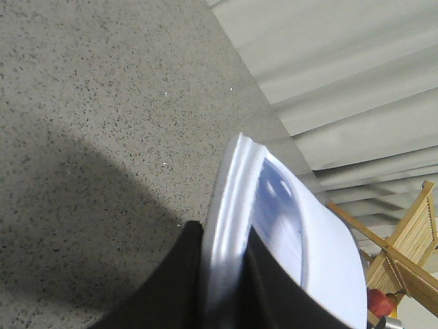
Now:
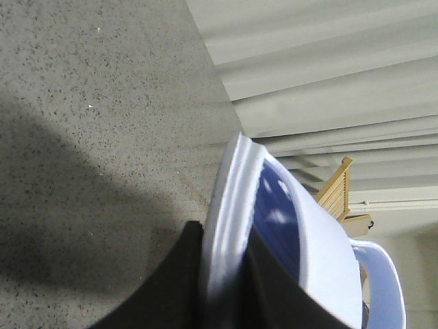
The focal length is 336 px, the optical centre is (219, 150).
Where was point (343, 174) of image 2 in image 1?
[426, 199]
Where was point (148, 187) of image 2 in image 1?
hidden
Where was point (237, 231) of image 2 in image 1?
moved
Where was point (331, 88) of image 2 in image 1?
[397, 110]
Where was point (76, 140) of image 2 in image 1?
[155, 195]
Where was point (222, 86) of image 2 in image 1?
[281, 123]
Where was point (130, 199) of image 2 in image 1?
hidden
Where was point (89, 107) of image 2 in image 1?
[164, 164]
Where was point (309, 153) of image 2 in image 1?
[383, 180]
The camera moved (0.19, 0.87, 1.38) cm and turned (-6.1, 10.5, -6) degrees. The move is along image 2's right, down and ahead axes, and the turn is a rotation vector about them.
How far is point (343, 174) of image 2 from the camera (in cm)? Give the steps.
In image 1: (426, 199)
Lens distortion: small
With the camera's turn undone = (426, 199) rotated by (6.1, -10.5, 6) degrees = (343, 176)
Disparity in y = 176 − 174 = 2 px, too small to triangulate
Depth by eye ≈ 99.8 cm
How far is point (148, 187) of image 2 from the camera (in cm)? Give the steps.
In image 1: hidden, so can't triangulate
Depth by eye ≈ 38.5 cm
